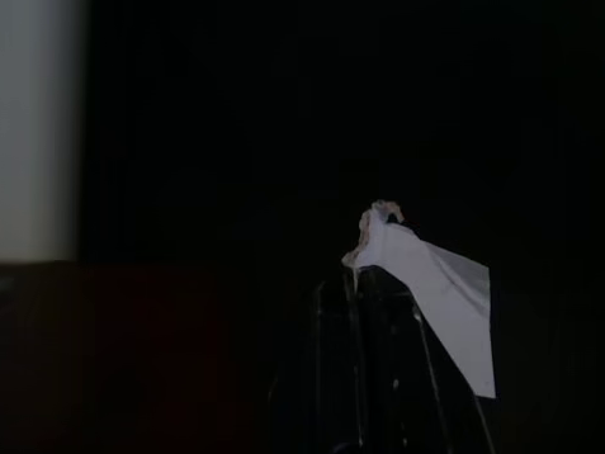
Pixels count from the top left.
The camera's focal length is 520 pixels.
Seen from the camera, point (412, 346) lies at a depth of 7.8 centimeters.
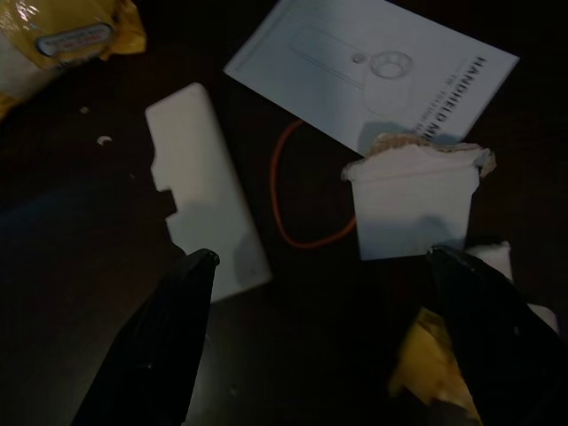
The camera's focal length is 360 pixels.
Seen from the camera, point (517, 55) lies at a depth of 15.4 centimeters.
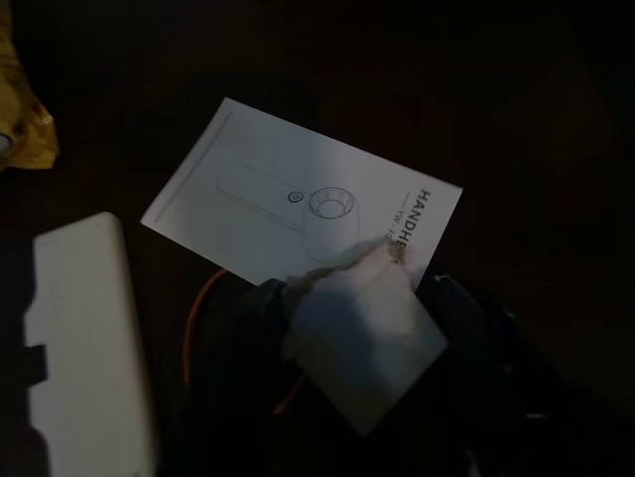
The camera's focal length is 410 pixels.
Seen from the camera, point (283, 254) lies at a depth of 12.1 centimeters.
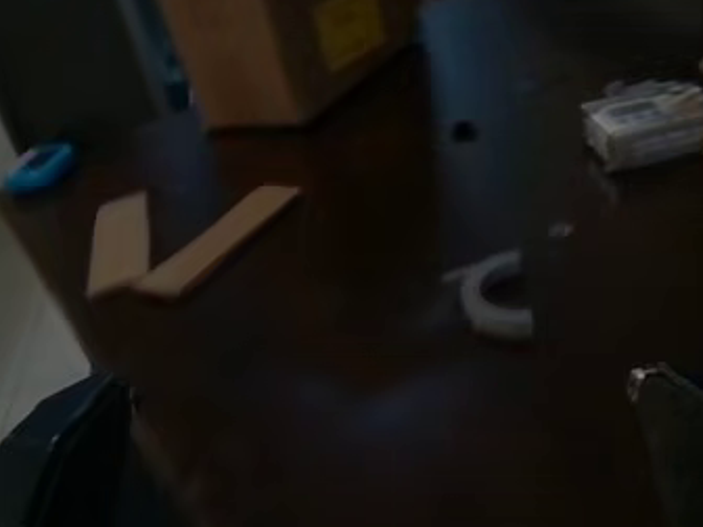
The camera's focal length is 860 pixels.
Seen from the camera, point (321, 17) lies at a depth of 70.2 centimeters.
